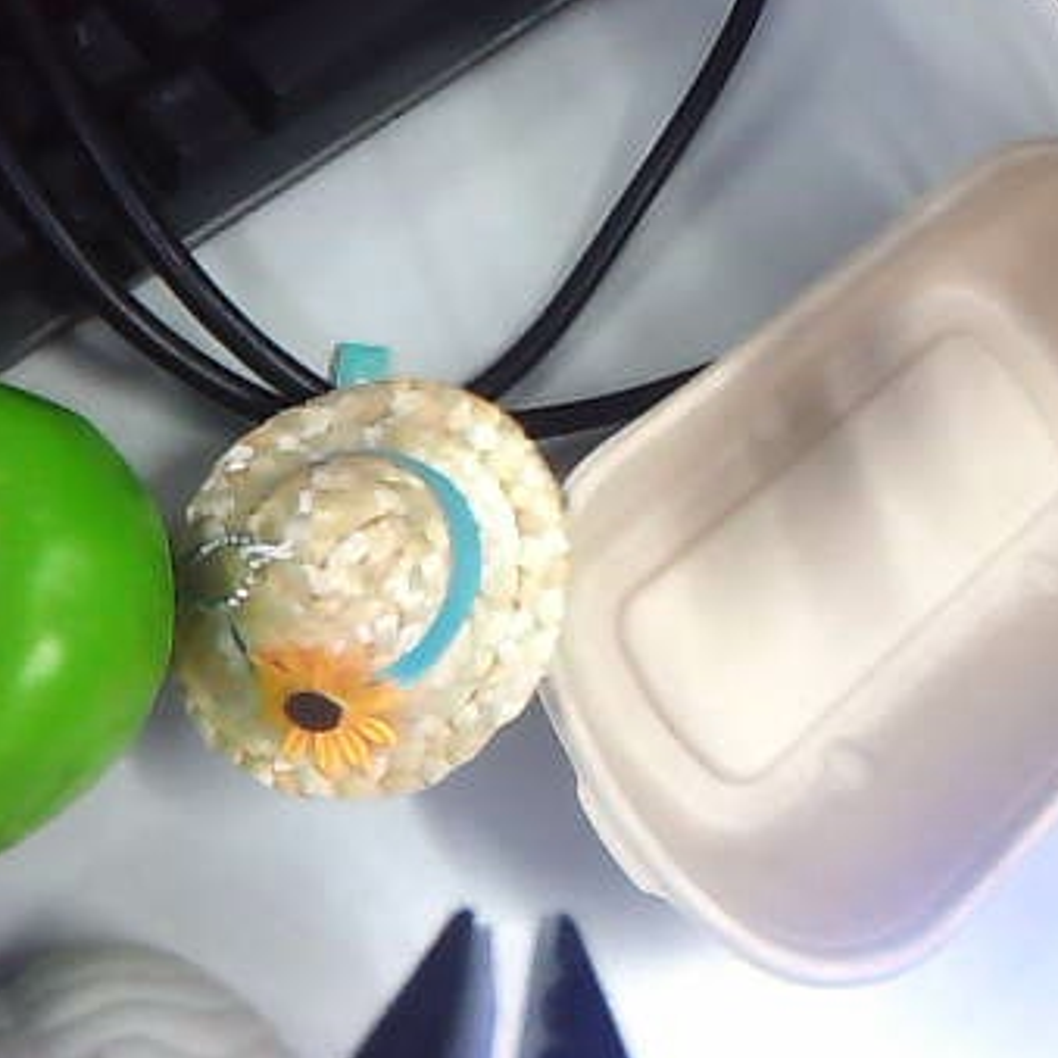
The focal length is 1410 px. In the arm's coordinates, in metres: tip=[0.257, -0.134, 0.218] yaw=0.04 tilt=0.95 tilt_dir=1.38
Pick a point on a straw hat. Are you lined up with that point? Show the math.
Straw hat: pixel (379, 544)
Going straight down, the gripper lands at: (268, 965)
Error right in the picture ≈ 0.004 m
Error up in the picture ≈ 0.062 m
Picture right, in the arm's axes = (cos(yaw), sin(yaw)) = (cos(0.04), sin(0.04)) = (0.999, 0.040)
Picture up, in the arm's axes = (-sin(yaw), cos(yaw)) = (-0.040, 0.999)
Move = error right × picture right + error up × picture up = 0.004 × (0.999, 0.040) + 0.062 × (-0.040, 0.999) = (0.002, 0.062) m
Target = tip + move = (0.257, -0.134) + (0.002, 0.062) = (0.259, -0.072) m
Distance to move = √(0.002² + 0.062²) = 0.062 m
Lined up (within 0.02 m)? 0.062 ≥ 0.02, so no
